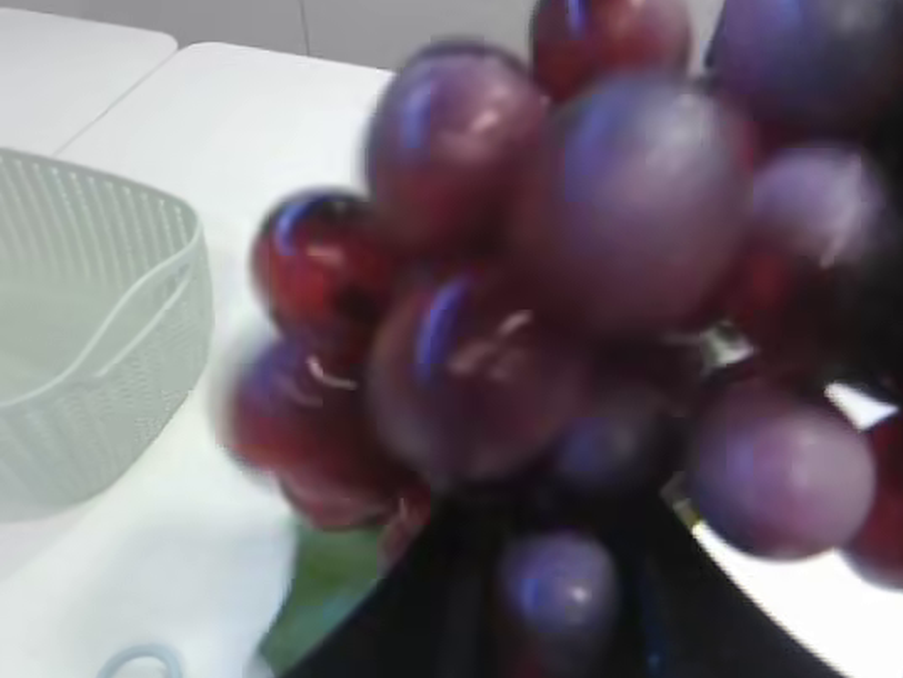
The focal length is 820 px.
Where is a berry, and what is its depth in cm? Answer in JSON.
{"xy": [565, 604], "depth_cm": 8.5}
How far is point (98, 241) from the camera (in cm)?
46.4
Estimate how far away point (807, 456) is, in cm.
8.1
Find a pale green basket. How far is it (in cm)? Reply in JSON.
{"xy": [84, 355], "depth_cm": 34.4}
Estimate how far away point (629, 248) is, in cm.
7.7
